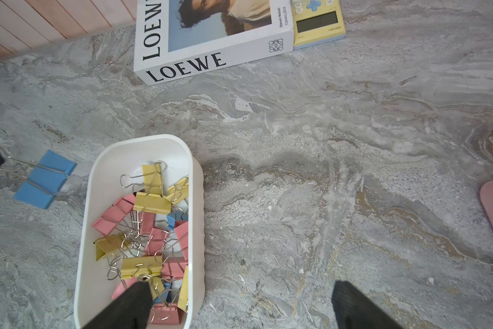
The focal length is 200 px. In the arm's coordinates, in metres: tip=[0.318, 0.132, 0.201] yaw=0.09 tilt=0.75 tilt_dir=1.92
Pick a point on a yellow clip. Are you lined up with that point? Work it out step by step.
Yellow clip: at (150, 202)
Spot straight below the gripper: (276, 254)
Offset right in the picture ~ -0.181 m
Offset up in the picture ~ 0.065 m
Picture right, in the arm's axes = (cos(yaw), sin(yaw)) = (cos(0.09), sin(0.09)) = (0.996, 0.090)
Picture up, in the arm's axes = (-sin(yaw), cos(yaw)) = (-0.090, 0.996)
Move = offset right * picture right + offset up * picture up = -0.181 * (0.996, 0.090) + 0.065 * (-0.090, 0.996) = (-0.186, 0.048) m
Goal = tip + move = (0.318, 0.132) + (-0.186, 0.048) = (0.132, 0.180) m
Distance to move = sqrt((-0.186)**2 + 0.048**2) = 0.192 m
Lined up (within 0.02 m)? 0.192 >= 0.02, so no
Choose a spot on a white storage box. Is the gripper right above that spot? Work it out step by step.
White storage box: at (122, 159)
Spot straight below the gripper: (276, 254)
Offset right in the picture ~ -0.230 m
Offset up in the picture ~ 0.127 m
Picture right, in the arm's axes = (cos(yaw), sin(yaw)) = (cos(0.09), sin(0.09)) = (0.996, 0.090)
Picture up, in the arm's axes = (-sin(yaw), cos(yaw)) = (-0.090, 0.996)
Move = offset right * picture right + offset up * picture up = -0.230 * (0.996, 0.090) + 0.127 * (-0.090, 0.996) = (-0.241, 0.106) m
Goal = tip + move = (0.318, 0.132) + (-0.241, 0.106) = (0.077, 0.238) m
Distance to move = sqrt((-0.241)**2 + 0.106**2) = 0.263 m
Lined up (within 0.02 m)? 0.263 >= 0.02, so no
